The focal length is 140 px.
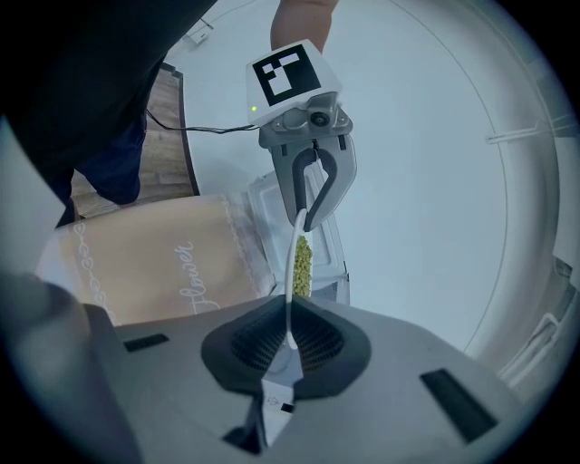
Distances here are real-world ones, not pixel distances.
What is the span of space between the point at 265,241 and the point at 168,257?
29.6 cm

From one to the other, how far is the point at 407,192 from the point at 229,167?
3.563 feet

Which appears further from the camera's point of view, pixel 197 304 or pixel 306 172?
pixel 306 172

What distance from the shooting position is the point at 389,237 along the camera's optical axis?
618 mm

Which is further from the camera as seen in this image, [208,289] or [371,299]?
[371,299]

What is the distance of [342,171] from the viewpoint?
13.2 cm

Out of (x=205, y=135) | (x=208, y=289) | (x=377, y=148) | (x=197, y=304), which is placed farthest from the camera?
(x=205, y=135)

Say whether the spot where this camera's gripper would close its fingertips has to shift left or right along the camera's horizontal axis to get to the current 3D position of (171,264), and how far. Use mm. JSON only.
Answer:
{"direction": "left", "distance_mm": 213}

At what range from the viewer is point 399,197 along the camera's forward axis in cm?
55.7

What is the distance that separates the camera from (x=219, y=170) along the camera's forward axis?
2.974ft

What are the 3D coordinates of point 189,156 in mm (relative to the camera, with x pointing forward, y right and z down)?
(955, -873, -642)

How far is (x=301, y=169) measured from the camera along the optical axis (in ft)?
0.516

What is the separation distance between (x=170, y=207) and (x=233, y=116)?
3.104 ft

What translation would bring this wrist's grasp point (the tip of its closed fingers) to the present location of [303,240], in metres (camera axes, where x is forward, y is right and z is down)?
(0.054, 0.023, -0.040)

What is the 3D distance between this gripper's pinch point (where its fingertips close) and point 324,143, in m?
0.152

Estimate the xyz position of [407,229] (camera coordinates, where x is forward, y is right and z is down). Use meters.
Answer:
(0.570, 0.597, 0.001)

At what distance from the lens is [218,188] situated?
0.950m

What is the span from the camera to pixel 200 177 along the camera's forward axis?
97.6 cm

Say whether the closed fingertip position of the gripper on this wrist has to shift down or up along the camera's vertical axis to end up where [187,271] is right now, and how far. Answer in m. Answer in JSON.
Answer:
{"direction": "down", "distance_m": 0.030}

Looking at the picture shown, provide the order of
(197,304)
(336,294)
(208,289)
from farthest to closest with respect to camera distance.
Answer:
1. (336,294)
2. (208,289)
3. (197,304)

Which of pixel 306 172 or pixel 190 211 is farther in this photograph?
pixel 306 172

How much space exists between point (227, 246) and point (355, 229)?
60.7 cm

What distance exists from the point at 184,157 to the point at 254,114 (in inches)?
52.25

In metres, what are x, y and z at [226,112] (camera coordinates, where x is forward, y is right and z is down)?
(0.773, -0.469, -0.863)

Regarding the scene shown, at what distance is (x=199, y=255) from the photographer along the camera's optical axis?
26.3cm

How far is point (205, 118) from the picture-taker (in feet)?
2.726

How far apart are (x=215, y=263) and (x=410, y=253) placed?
87.2cm
